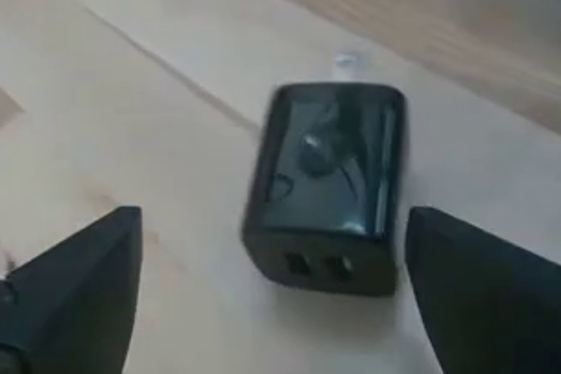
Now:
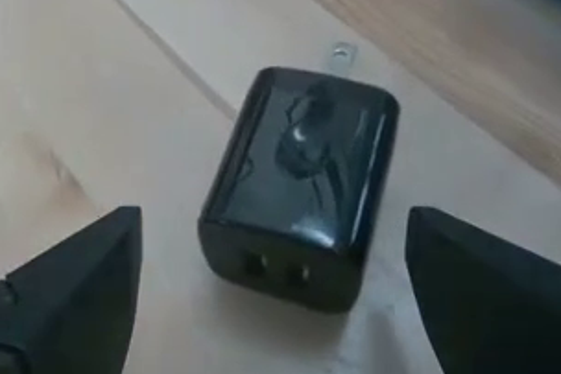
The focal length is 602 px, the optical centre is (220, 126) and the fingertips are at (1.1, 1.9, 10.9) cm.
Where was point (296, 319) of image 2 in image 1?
[347, 309]
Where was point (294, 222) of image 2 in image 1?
[326, 218]
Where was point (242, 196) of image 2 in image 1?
[275, 203]
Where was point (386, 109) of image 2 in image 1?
[393, 103]
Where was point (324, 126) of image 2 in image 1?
[334, 128]
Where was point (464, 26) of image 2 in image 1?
[469, 14]
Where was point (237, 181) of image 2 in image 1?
[270, 191]
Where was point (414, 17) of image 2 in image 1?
[419, 15]
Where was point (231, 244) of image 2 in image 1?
[274, 249]
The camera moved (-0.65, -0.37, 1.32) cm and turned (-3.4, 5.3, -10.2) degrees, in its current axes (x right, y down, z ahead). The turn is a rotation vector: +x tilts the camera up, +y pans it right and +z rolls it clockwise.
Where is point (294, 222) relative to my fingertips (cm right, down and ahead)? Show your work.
Match in image 1: (326, 218)
Lens distortion: small
Corrected for the turn = (326, 218) rotated by (3.4, -5.3, 10.2) degrees = (255, 193)
Parallax in x = 255 − 294 = -39 px
Pixels from centre = 255 − 220 = 35 px
Depth = (focal length × move right − pixels from centre × move ahead) / parallax = (602 × (-0.65) − 35 × 1.32) / (-39) = (-391.3 − 46.2) / (-39) = -437.5 / (-39) = 11.2 cm
Right of the camera = (x − centre x) × depth / focal length = (294 − 220) × 11.2 / 602 = 1.4 cm
Down from the camera = (y − centre y) × depth / focal length = (222 − 126) × 11.2 / 602 = 1.8 cm
Offset = (right, down, depth) − fingertips = (1.4, 1.8, 11.2) − (1.1, 1.9, 10.9) = (0.3, -0.1, 0.3) cm
Between the fingers? yes
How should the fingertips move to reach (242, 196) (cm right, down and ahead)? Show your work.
Match in image 1: (275, 203)
Lens distortion: small
Corrected for the turn = (275, 203) rotated by (3.4, -5.3, 10.2) degrees = (208, 170)
Parallax in x = 208 − 242 = -34 px
Pixels from centre = 208 − 220 = -12 px
Depth = (focal length × move right − pixels from centre × move ahead) / parallax = (602 × (-0.65) − (-12) × 1.32) / (-34) = (-391.3 − (-15.84)) / (-34) = -375.46 / (-34) = 11.0 cm
Right of the camera = (x − centre x) × depth / focal length = (242 − 220) × 11.0 / 602 = 0.4 cm
Down from the camera = (y − centre y) × depth / focal length = (196 − 126) × 11.0 / 602 = 1.3 cm
Offset = (right, down, depth) − fingertips = (0.4, 1.3, 11.0) − (1.1, 1.9, 10.9) = (-0.7, -0.6, 0.1) cm
Between the fingers? yes
